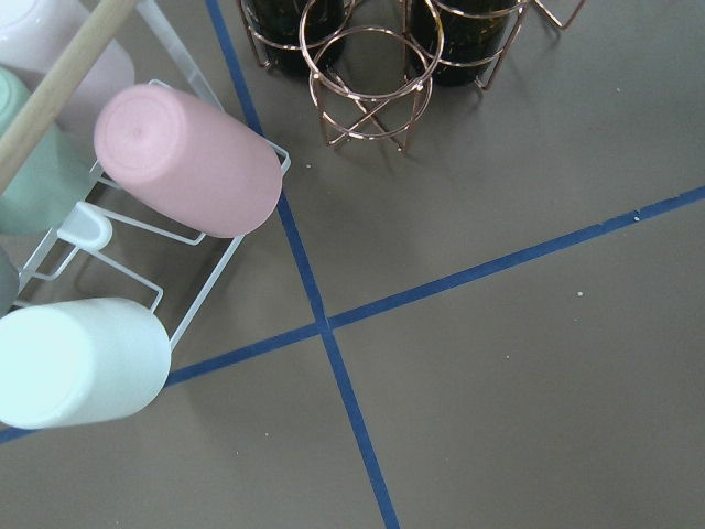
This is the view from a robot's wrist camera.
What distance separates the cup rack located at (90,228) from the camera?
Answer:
28.4 centimeters
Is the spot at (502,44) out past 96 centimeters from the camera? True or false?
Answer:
false
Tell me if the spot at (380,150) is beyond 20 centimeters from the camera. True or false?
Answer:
true
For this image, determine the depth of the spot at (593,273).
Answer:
40.3 centimeters
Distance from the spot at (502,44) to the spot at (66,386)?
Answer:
39.6 centimeters
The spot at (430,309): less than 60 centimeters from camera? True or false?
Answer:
true
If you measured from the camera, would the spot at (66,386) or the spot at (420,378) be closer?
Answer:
the spot at (66,386)
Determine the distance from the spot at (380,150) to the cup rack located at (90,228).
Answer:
22.3 centimeters
